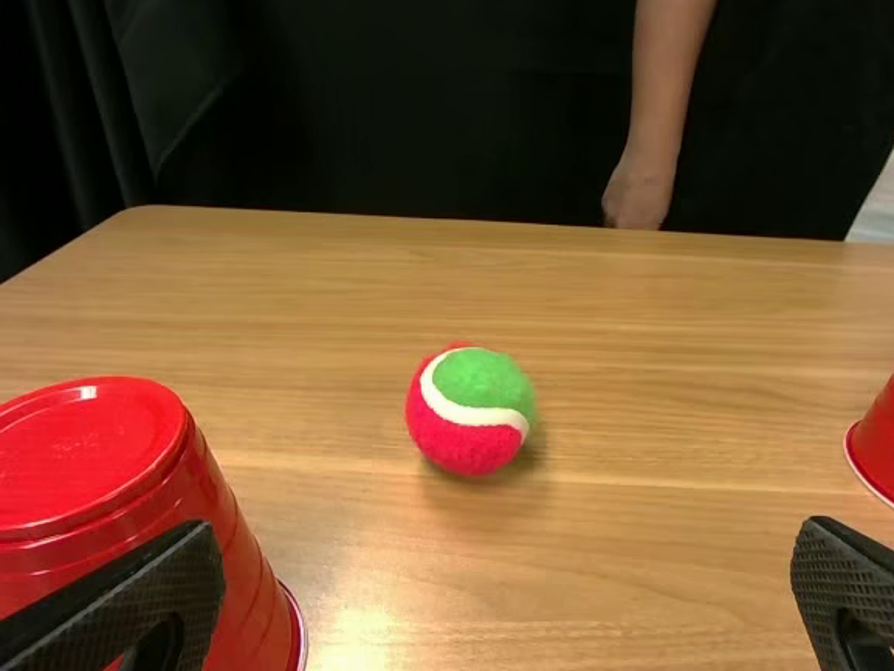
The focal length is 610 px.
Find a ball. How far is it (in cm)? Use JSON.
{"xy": [470, 402], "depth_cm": 28.0}
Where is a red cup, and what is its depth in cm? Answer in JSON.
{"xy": [109, 464], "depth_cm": 15.6}
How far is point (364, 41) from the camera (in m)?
0.642
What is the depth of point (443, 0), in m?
0.618
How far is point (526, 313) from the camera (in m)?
0.457
